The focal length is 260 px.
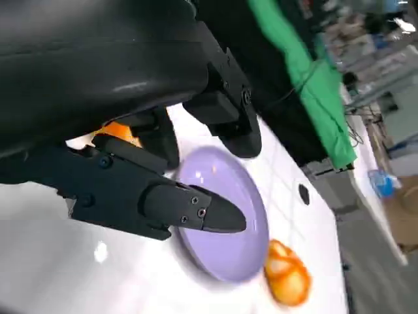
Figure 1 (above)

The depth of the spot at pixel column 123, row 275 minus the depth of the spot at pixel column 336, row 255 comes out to -0.434 m.
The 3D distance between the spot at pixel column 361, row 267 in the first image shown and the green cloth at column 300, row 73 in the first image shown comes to 2.482 m.
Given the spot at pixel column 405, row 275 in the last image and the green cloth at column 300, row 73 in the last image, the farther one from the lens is the spot at pixel column 405, row 275 in the last image.
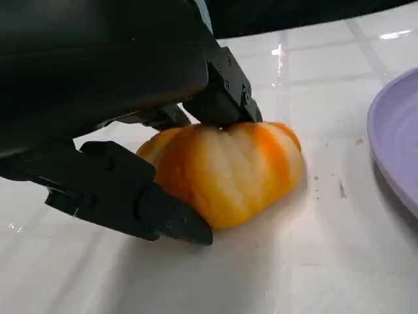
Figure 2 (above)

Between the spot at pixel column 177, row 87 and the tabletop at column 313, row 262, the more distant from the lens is the tabletop at column 313, row 262.
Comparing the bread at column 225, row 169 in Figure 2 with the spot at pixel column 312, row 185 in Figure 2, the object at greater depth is the spot at pixel column 312, row 185 in Figure 2.
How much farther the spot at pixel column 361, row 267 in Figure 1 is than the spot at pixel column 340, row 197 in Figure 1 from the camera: 1.492 m.
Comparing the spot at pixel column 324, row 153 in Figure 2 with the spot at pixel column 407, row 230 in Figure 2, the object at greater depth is the spot at pixel column 324, row 153 in Figure 2.
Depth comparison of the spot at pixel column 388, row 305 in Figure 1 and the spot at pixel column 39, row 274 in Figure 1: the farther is the spot at pixel column 388, row 305 in Figure 1.
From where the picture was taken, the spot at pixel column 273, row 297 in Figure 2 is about 0.115 m away.
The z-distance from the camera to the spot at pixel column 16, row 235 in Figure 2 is 0.184 m.
